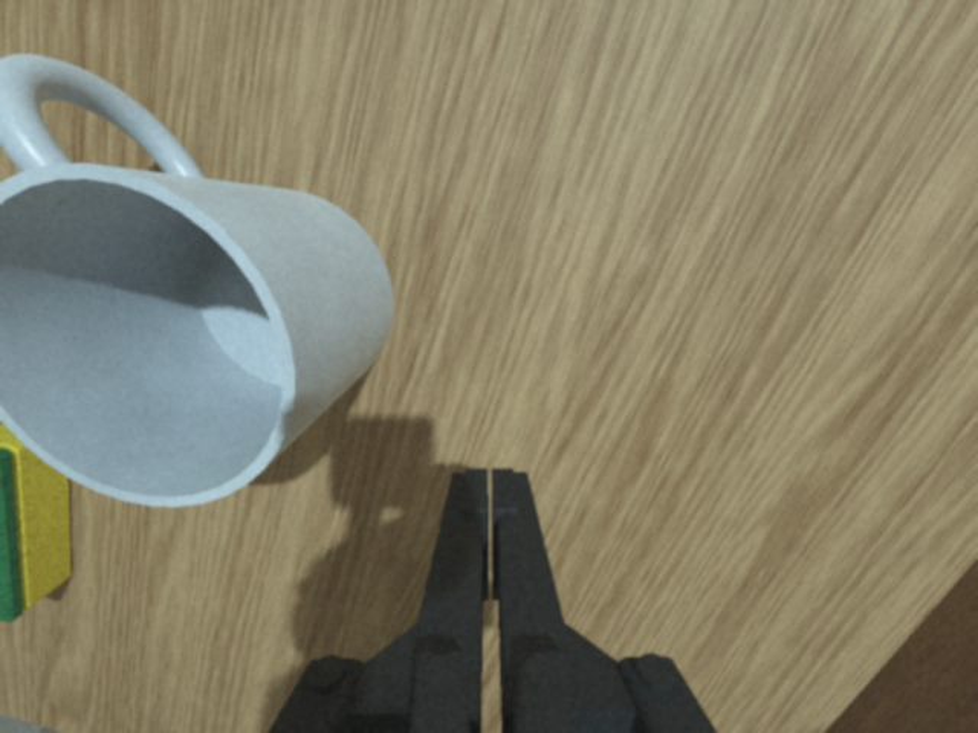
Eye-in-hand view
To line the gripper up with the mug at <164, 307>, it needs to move 119 millimeters left.
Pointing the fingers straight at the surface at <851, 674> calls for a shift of 179 millimeters right and 140 millimeters down.
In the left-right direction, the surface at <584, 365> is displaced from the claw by 39 millimeters right.
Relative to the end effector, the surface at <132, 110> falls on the left.
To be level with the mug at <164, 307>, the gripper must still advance 63 millimeters.
